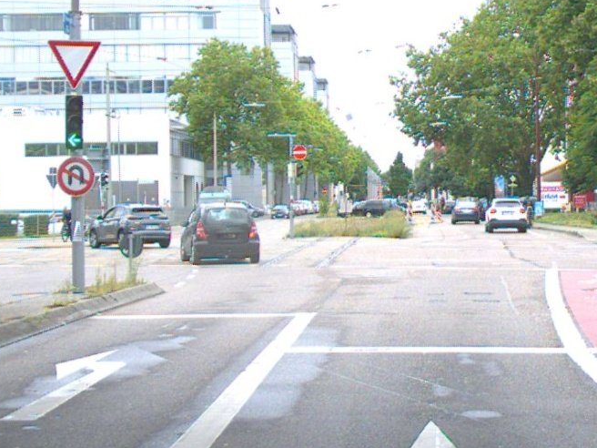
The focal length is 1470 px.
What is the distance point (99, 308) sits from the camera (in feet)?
70.9

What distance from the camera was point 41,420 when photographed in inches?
436

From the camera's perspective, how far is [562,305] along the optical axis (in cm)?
2207

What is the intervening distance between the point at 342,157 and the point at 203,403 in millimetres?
52969

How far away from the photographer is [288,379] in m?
13.3

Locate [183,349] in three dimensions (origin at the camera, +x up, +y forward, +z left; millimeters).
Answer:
(-1285, 16054, 1220)

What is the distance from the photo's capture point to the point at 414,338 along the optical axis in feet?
55.2

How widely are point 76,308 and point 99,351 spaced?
4232mm

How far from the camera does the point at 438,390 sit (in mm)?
12187

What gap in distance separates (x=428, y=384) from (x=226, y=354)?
337cm

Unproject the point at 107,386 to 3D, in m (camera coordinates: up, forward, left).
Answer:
(-1.36, 13.23, 1.67)

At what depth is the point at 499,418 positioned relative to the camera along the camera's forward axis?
34.8ft

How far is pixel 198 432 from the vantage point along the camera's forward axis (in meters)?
10.3

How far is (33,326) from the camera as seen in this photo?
59.2 feet

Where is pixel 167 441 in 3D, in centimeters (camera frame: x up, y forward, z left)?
(-139, 1006, 87)

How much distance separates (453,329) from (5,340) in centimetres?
529
